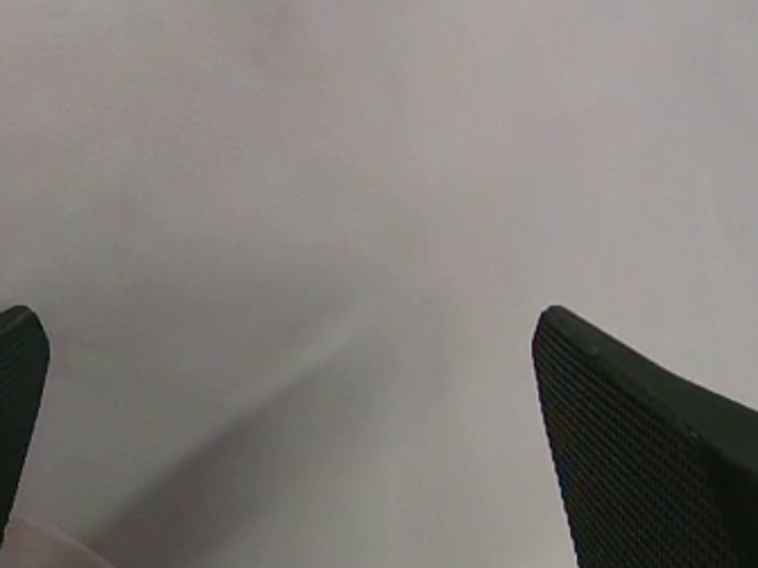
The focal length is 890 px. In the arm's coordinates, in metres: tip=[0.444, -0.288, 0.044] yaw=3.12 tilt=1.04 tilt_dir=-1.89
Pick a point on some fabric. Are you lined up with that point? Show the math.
Fabric: pixel (286, 23)
Where the gripper would land if lowered straight down: (232, 323)
Gap right in the image ~ 0.010 m
Gap up in the image ~ 0.059 m
Image right, in the arm's axes = (cos(yaw), sin(yaw)) = (cos(3.12), sin(3.12)) = (-1.000, 0.022)
Image up, in the arm's axes = (-sin(yaw), cos(yaw)) = (-0.022, -1.000)
Move = gap right * image right + gap up * image up = 0.010 * (-1.000, 0.022) + 0.059 * (-0.022, -1.000) = (-0.011, -0.059) m
Goal = tip + move = (0.444, -0.288) + (-0.011, -0.059) = (0.433, -0.347) m
Distance to move = sqrt((-0.011)**2 + (-0.059)**2) = 0.060 m
Lined up (within 0.02 m)? 0.060 >= 0.02, so no
